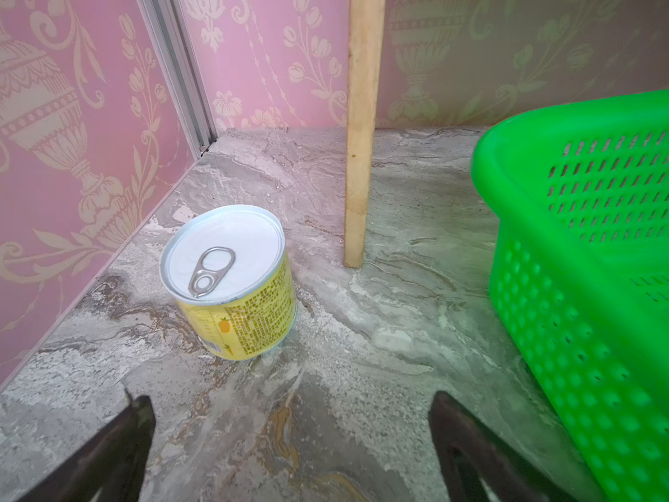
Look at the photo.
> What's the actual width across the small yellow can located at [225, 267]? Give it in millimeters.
Side to side, the width of the small yellow can located at [225, 267] is about 64 mm.
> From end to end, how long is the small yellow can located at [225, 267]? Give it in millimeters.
The span of the small yellow can located at [225, 267] along its longest direction is 93 mm.
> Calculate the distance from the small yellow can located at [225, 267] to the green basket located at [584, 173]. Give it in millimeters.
Between the small yellow can located at [225, 267] and the green basket located at [584, 173], the distance is 221 mm.
